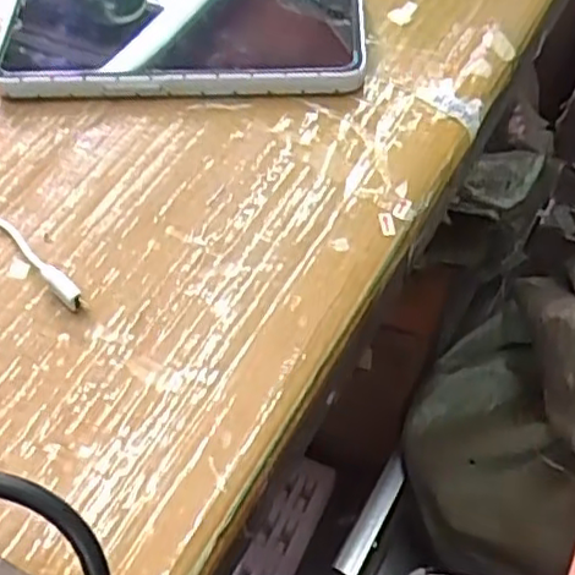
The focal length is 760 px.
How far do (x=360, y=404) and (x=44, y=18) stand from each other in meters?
0.695

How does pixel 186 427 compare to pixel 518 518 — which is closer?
pixel 186 427

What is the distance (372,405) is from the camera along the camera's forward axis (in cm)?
96.2

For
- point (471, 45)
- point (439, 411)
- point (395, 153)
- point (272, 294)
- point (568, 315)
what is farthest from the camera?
point (439, 411)

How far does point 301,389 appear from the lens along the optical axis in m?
0.259

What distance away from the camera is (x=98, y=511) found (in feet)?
0.763

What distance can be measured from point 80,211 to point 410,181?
133 millimetres

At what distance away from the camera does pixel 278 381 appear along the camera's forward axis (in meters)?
0.258

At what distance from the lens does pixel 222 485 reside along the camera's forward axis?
9.36 inches

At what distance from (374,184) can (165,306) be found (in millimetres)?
98

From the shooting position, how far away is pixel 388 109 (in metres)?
0.329

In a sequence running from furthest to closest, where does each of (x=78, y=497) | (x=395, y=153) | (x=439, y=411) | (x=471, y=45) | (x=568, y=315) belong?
(x=439, y=411) > (x=568, y=315) > (x=471, y=45) > (x=395, y=153) > (x=78, y=497)

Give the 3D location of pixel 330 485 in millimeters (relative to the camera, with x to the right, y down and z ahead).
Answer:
(58, 263, 1017)

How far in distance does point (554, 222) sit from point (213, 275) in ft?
2.846

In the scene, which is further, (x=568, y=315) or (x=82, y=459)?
(x=568, y=315)

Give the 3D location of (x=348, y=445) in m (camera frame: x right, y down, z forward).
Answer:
(0.079, 0.206, 0.995)

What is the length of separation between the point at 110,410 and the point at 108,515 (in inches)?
1.40

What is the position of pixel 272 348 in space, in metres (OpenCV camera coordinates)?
(-0.005, 0.021, 0.265)

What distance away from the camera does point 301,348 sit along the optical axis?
265 millimetres

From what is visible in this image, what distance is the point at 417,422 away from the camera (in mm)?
848

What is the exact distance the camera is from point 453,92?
1.091ft

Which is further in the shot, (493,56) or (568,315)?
(568,315)

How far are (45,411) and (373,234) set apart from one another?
136mm
